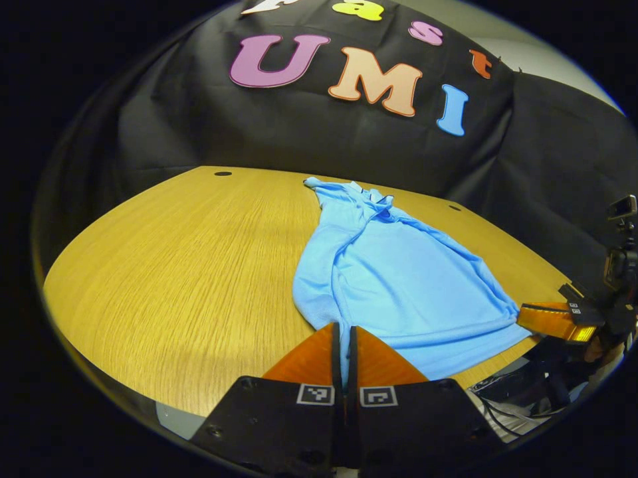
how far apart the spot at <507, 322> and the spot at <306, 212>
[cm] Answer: The distance is about 36.2 centimeters.
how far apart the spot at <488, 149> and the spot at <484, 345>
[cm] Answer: The distance is about 98.4 centimeters.
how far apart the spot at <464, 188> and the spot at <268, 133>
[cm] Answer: The distance is about 84.7 centimeters.
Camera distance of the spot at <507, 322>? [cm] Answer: The camera is 15.2 centimeters from the spot at <507, 322>.
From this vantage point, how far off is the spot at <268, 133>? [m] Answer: It's 0.604 meters away.
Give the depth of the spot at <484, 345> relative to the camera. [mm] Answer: I'd say 132 millimeters.
